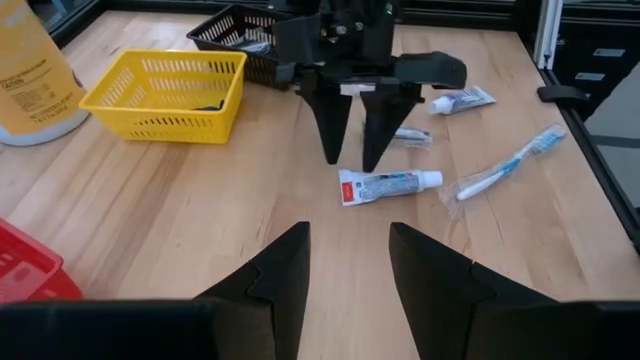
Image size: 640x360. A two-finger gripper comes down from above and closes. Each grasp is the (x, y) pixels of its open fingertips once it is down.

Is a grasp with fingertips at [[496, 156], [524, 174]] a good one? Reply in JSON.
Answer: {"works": true}

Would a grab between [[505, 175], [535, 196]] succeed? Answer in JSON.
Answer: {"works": false, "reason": "finger_hits_object"}

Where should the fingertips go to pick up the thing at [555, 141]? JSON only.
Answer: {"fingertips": [[498, 155], [524, 175]]}

